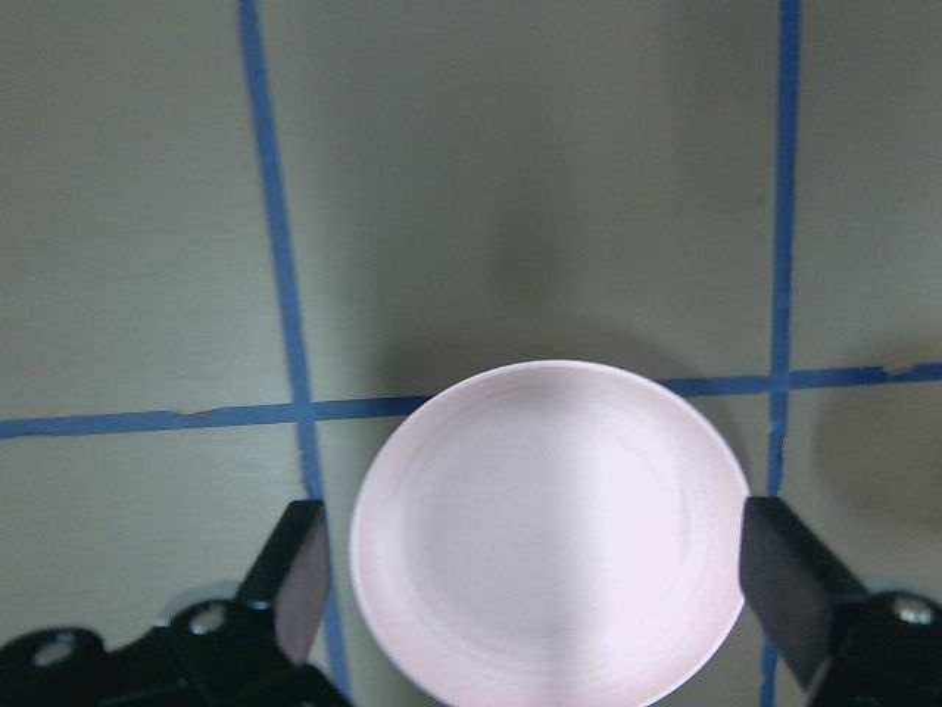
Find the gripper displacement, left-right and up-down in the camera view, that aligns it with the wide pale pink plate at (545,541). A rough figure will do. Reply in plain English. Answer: Go 1 inch right and 4 inches down.
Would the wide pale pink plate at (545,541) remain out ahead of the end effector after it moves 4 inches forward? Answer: Yes.
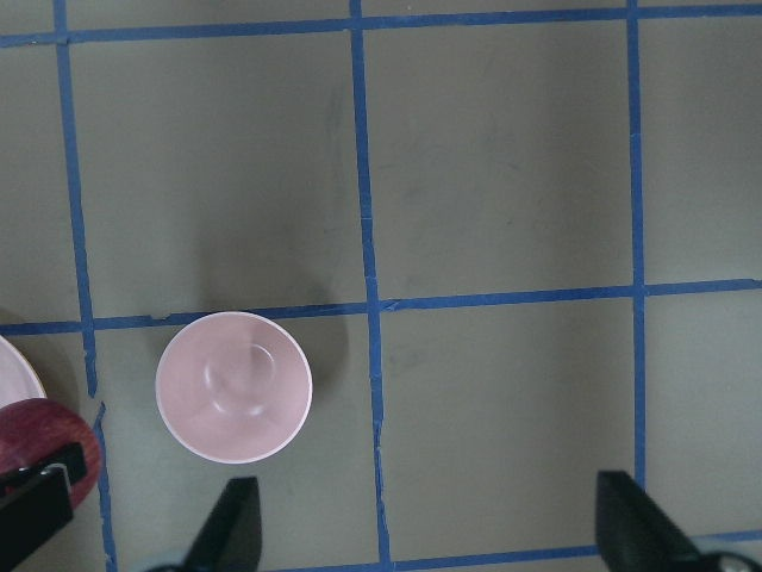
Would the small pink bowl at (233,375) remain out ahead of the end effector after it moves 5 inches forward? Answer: Yes.
